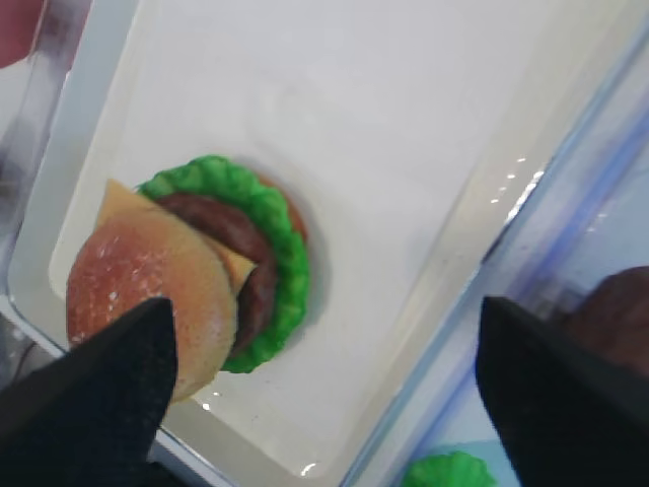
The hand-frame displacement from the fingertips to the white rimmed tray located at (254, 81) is 2 in to the left, 2 in up and 7 in forward.
